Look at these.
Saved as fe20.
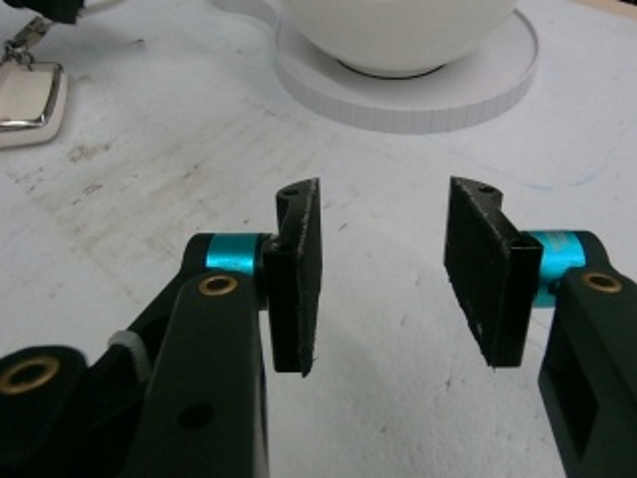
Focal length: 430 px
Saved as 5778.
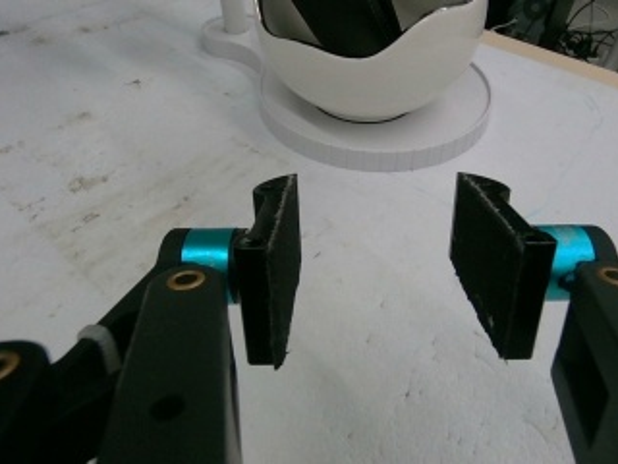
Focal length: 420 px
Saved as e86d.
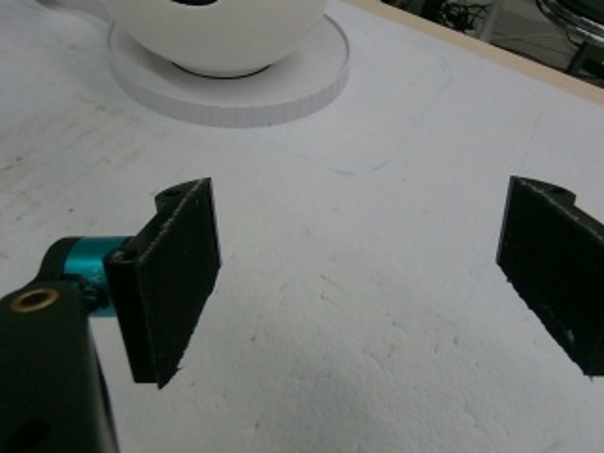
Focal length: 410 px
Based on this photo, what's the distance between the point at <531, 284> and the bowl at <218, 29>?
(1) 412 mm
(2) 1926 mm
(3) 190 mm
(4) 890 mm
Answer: 3
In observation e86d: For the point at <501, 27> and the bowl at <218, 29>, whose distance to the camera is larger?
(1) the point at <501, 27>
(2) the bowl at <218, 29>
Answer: 1
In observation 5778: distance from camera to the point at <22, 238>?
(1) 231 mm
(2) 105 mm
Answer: 1
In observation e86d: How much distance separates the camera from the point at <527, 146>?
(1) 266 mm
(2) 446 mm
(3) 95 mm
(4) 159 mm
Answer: 1
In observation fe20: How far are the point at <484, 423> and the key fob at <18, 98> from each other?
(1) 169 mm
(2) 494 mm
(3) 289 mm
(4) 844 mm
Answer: 3
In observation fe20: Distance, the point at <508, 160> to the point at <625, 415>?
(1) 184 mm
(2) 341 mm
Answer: 1
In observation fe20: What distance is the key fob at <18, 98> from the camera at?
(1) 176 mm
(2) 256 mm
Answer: 2
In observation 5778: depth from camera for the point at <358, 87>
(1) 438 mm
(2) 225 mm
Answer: 2
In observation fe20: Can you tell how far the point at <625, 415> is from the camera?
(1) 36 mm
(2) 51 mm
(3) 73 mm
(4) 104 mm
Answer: 2
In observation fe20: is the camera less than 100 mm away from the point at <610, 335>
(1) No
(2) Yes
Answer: 2
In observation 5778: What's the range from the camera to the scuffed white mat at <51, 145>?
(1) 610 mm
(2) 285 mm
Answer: 2
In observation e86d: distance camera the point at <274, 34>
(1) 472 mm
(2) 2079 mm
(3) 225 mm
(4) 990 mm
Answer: 3
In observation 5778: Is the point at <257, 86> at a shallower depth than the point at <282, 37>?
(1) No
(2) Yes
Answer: 1
